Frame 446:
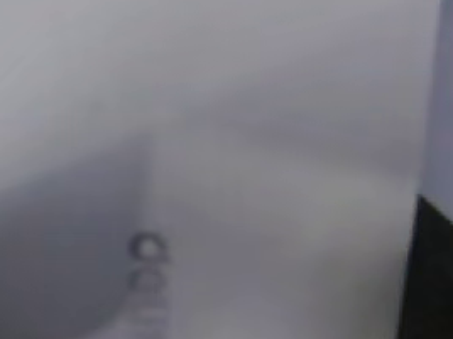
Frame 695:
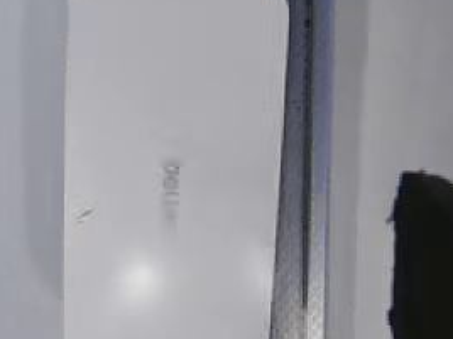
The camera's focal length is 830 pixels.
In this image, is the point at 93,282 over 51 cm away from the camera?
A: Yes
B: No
B: No
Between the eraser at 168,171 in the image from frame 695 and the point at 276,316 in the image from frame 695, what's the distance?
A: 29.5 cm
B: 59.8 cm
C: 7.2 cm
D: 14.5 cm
C: 7.2 cm
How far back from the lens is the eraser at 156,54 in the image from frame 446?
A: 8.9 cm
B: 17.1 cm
A: 8.9 cm
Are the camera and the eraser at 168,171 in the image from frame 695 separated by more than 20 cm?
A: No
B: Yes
B: Yes
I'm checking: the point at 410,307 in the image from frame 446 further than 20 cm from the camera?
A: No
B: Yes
A: No
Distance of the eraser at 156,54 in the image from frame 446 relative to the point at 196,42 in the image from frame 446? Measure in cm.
0.5 cm
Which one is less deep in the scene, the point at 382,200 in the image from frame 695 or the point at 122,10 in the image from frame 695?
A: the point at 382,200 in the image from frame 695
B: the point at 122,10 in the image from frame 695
B: the point at 122,10 in the image from frame 695
